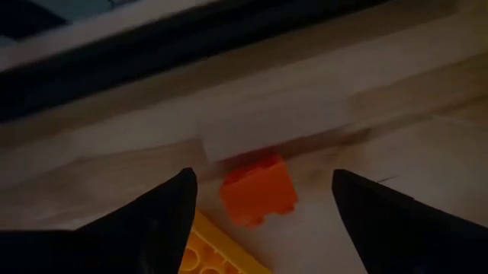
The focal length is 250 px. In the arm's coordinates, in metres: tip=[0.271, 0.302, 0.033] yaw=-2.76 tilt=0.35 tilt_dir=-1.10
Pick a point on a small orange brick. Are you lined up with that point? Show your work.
Small orange brick: at (259, 191)
Spot straight below the gripper: (268, 182)
Gap right in the picture ≈ -0.004 m
Gap up in the picture ≈ -0.004 m
Picture right, in the arm's axes = (cos(yaw), sin(yaw)) = (cos(-2.76), sin(-2.76)) = (-0.928, -0.372)
Picture up, in the arm's axes = (-sin(yaw), cos(yaw)) = (0.372, -0.928)
Move = gap right × picture right + gap up × picture up = -0.004 × (-0.928, -0.372) + (-0.004) × (0.372, -0.928) = (0.002, 0.005) m
Goal = tip + move = (0.271, 0.302) + (0.002, 0.005) = (0.273, 0.307) m
Length of the move = √(0.002² + 0.005²) = 0.005 m
Lined up (within 0.02 m)? 0.005 < 0.02, so yes
